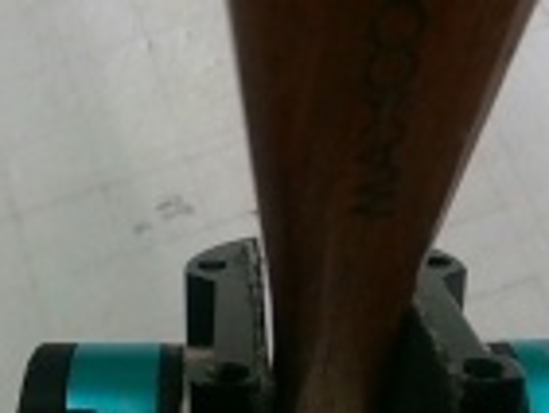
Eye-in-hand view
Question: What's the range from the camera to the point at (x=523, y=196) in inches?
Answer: Maybe 8.6 inches.

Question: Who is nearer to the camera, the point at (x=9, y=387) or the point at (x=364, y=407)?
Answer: That would be the point at (x=364, y=407).

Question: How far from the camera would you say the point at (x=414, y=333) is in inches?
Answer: Approximately 3.4 inches.

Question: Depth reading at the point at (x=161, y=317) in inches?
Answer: The point at (x=161, y=317) sits about 8.2 inches away.

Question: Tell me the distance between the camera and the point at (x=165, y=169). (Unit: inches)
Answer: Looks like 8.8 inches.

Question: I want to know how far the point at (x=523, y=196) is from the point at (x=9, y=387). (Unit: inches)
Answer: I get 5.4 inches.

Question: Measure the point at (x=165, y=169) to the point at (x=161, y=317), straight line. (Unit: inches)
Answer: approx 1.6 inches

